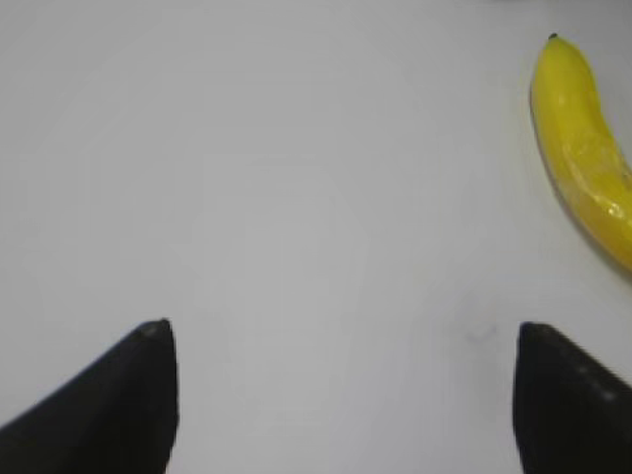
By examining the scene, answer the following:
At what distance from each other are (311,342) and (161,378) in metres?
0.25

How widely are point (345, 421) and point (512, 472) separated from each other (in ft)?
0.28

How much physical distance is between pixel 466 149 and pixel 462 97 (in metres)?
0.04

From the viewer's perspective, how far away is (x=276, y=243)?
38.4cm

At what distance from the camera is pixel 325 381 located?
34.7cm

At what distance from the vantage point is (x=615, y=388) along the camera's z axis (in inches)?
3.64

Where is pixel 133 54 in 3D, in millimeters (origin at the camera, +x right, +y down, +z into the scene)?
(-126, -127, 442)

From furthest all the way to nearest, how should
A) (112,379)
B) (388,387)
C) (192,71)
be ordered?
(192,71) > (388,387) > (112,379)

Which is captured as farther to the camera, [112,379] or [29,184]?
[29,184]

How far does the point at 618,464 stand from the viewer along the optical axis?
3.15 inches

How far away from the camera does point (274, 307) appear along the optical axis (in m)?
0.37

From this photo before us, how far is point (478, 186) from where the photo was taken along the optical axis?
39.8cm

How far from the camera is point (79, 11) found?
18.04 inches

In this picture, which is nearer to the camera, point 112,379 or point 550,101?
point 112,379

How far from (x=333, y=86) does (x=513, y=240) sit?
156mm

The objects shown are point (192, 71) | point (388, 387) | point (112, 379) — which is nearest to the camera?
point (112, 379)

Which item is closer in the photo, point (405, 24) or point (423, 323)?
point (423, 323)

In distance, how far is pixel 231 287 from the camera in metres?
0.37

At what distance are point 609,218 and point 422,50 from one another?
0.17m

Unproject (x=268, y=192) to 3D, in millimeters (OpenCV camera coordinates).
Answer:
(-30, -28, 399)

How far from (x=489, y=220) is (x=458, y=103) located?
3.38 inches

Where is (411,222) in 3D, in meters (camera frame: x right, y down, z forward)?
(0.059, -0.009, 0.389)

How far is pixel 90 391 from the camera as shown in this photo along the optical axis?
0.09 m
